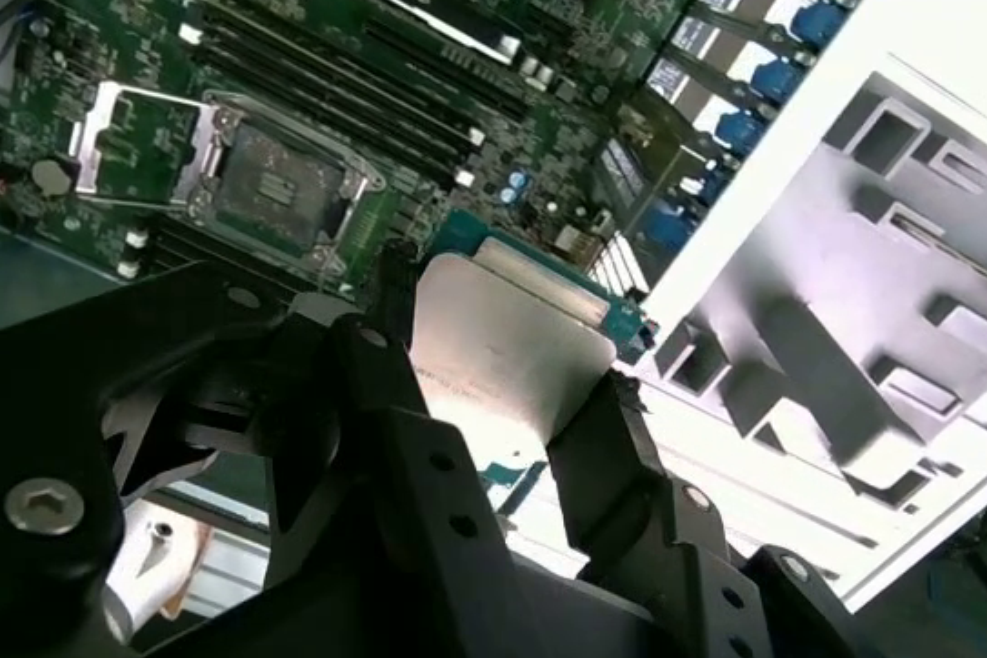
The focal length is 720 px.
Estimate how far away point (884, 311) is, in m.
0.431
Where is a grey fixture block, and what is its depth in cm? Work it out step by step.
Location: (873, 444)
Endpoints: (811, 412), (861, 369)
Size in pixels = √((861 − 811)² + (412 − 369)²) = 66 px
Real size ≈ 3.1 cm
Depth = focal length × real size ÷ size in pixels = 720 × 3.1 ÷ 66 = 33.8 cm
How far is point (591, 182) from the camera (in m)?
0.385
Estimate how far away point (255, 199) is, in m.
0.395
